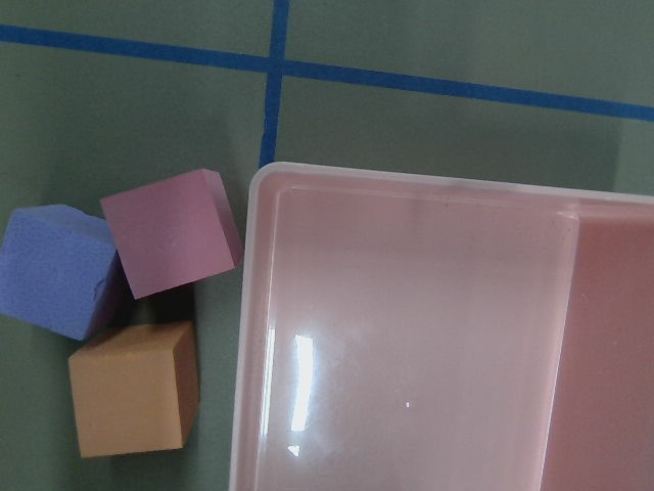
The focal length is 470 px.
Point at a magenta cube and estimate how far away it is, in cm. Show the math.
Pixel: (174, 227)
Opposite edges: (158, 182), (189, 281)
Size in the image = sqrt((189 - 158)^2 + (281 - 182)^2) = 104 px
Actual size ≈ 5.7 cm
Depth = focal length * actual size / size in the image = 470 * 5.7 / 104 = 25.8 cm
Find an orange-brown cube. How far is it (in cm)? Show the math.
Pixel: (135, 373)
Opposite edges: (73, 395), (198, 382)
Size in the image = sqrt((198 - 73)^2 + (395 - 382)^2) = 126 px
Actual size ≈ 7.7 cm
Depth = focal length * actual size / size in the image = 470 * 7.7 / 126 = 28.7 cm
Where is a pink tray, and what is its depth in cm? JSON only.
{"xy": [448, 332], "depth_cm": 34.4}
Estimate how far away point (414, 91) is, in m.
0.32
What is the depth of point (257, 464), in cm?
34.5
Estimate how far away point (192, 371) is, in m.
0.32
